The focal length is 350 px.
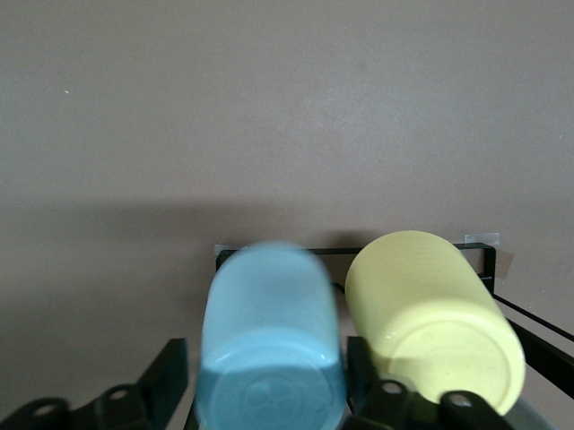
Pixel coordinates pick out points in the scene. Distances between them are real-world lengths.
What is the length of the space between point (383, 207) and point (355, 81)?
0.332 ft

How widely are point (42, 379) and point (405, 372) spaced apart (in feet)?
0.983

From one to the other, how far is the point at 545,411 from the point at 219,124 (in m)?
0.393

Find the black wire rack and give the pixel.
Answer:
[488,260]

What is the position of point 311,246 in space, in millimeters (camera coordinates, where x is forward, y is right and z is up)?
(285, 18, -23)

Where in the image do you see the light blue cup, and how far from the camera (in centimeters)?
[269,340], 12.7 centimeters

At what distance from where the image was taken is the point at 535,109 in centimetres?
28.0

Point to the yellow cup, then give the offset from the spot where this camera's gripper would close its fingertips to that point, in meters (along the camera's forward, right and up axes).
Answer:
[430, 313], offset (-0.030, 0.065, 0.025)

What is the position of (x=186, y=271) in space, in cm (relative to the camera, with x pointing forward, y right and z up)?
(28.0, -8.4, -4.3)

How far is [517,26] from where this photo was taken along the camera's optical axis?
0.884 feet

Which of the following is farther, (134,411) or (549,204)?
(549,204)

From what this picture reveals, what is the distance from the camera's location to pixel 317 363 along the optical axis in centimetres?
12.8

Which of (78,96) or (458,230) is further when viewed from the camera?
(458,230)

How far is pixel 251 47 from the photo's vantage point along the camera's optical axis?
25.8cm

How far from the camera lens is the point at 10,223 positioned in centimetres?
26.5

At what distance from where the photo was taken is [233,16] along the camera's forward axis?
25.4 cm

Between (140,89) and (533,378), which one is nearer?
(140,89)

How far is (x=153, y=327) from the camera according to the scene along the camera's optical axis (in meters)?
0.285

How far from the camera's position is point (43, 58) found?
249mm

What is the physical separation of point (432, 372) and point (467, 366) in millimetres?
14
